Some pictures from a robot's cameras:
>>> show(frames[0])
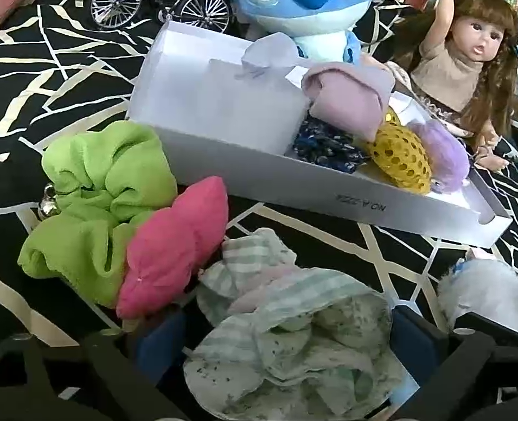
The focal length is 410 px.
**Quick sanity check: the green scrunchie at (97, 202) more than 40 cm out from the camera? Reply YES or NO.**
NO

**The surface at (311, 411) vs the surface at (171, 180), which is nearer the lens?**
In this photo, of the surface at (311, 411) and the surface at (171, 180), the one closer to the camera is the surface at (311, 411).

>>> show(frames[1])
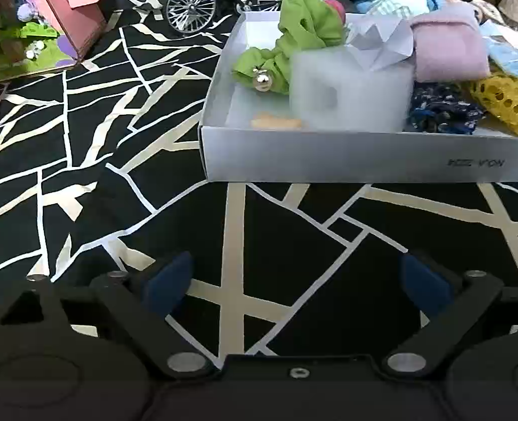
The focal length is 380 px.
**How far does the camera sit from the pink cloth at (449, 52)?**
From the lens, the pink cloth at (449, 52) is about 18.8 cm away.

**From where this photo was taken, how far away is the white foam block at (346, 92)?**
The depth of the white foam block at (346, 92) is 19.7 cm.

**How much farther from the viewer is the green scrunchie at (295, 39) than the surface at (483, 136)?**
The camera's distance to the green scrunchie at (295, 39) is greater than its distance to the surface at (483, 136) by 4.6 cm.

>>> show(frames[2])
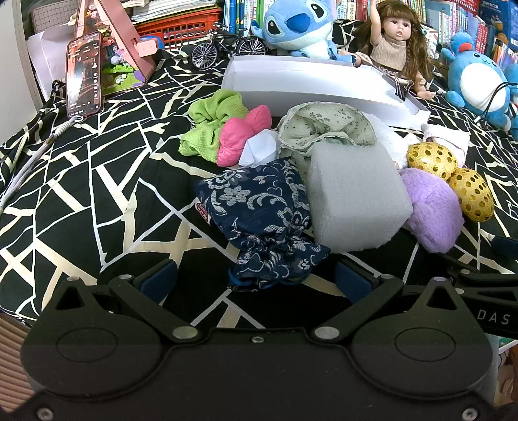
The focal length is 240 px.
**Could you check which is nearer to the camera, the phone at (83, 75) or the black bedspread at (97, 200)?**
Of the phone at (83, 75) and the black bedspread at (97, 200), the lower depth value goes to the black bedspread.

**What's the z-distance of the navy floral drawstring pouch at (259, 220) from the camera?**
The navy floral drawstring pouch at (259, 220) lies at roughly 14.1 cm from the camera.

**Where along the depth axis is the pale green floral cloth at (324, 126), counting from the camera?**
The distance from the camera to the pale green floral cloth at (324, 126) is 17.2 cm.

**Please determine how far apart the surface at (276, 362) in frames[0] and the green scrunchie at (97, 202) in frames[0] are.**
Taking depth into account, the surface at (276, 362) in frames[0] and the green scrunchie at (97, 202) in frames[0] are 9.9 cm apart.

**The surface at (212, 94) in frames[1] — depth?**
The surface at (212, 94) in frames[1] sits 21.3 cm from the camera.

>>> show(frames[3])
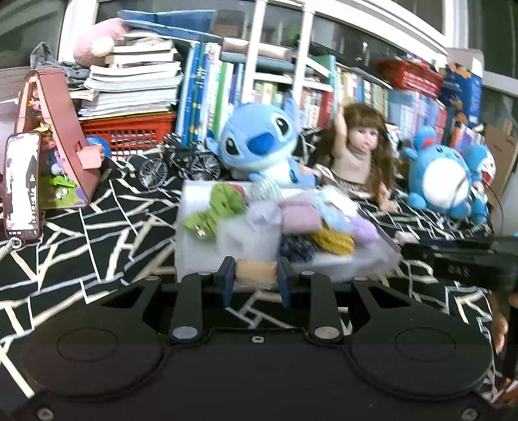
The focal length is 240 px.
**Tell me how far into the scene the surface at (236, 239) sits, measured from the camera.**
The surface at (236, 239) sits 26.7 cm from the camera.

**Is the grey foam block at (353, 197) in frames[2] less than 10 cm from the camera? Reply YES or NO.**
NO

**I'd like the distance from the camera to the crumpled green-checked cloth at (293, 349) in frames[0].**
The z-distance from the camera to the crumpled green-checked cloth at (293, 349) in frames[0] is 13.3 cm.

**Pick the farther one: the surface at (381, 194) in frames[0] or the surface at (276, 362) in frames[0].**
Ranking the surface at (381, 194) in frames[0] and the surface at (276, 362) in frames[0] by depth, the farther comes out as the surface at (381, 194) in frames[0].

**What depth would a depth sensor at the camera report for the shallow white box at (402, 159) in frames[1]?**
The photo places the shallow white box at (402, 159) in frames[1] at a depth of 18.5 cm.

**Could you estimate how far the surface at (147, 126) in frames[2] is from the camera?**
Along the camera's viewing axis, the surface at (147, 126) in frames[2] is 27.5 cm out.

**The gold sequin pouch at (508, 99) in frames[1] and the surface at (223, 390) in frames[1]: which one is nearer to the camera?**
The gold sequin pouch at (508, 99) in frames[1] and the surface at (223, 390) in frames[1] differ in depth, and the closer of them is the surface at (223, 390) in frames[1].

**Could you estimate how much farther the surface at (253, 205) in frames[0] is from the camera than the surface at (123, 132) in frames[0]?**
The extra depth of the surface at (253, 205) in frames[0] over the surface at (123, 132) in frames[0] is 6.6 cm.

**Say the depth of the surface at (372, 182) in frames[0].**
The camera is separated from the surface at (372, 182) in frames[0] by 24.3 cm.

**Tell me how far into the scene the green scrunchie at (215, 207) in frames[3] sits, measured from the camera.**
The depth of the green scrunchie at (215, 207) in frames[3] is 28.6 cm.

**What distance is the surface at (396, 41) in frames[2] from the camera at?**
The photo places the surface at (396, 41) in frames[2] at a depth of 38.7 cm.

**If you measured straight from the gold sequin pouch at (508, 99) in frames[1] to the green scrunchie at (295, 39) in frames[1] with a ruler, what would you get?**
The 3D distance between the gold sequin pouch at (508, 99) in frames[1] and the green scrunchie at (295, 39) in frames[1] comes to 14.2 cm.

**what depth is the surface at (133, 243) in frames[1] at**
The distance between the camera and the surface at (133, 243) in frames[1] comes out to 17.5 cm.

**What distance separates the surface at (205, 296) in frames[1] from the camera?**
The camera is separated from the surface at (205, 296) in frames[1] by 15.7 cm.

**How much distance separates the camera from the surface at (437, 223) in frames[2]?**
The distance between the lens and the surface at (437, 223) in frames[2] is 14.3 cm.

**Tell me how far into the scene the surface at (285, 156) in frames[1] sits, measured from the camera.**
Measured from the camera, the surface at (285, 156) in frames[1] is 18.9 cm away.

